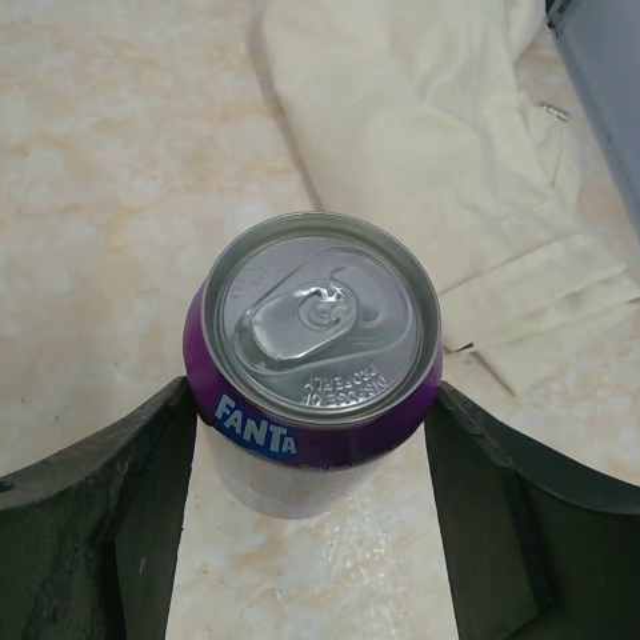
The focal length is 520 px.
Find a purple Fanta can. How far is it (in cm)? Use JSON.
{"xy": [311, 340], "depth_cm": 11.9}
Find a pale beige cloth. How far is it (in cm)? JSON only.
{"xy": [420, 140], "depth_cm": 34.0}
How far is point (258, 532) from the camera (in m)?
0.284
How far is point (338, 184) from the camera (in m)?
0.341
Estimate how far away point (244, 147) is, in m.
0.375
